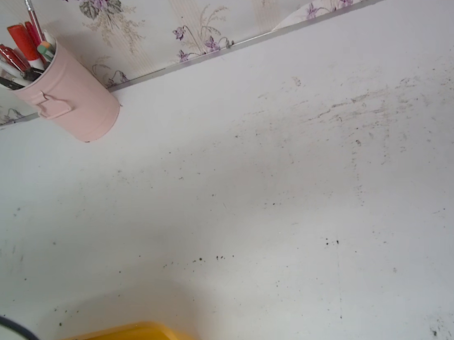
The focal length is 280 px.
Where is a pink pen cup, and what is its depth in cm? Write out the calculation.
Location: (66, 94)
Opposite edges: (51, 120), (93, 76)
Size in the image = sqrt((93 - 51)^2 + (120 - 76)^2) = 61 px
Physical size ≈ 8.6 cm
Distance from the camera = focal length * physical size / size in the image = 280 * 8.6 / 61 = 39.5 cm
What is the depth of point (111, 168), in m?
0.437
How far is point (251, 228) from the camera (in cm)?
35.0
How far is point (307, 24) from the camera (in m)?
0.448
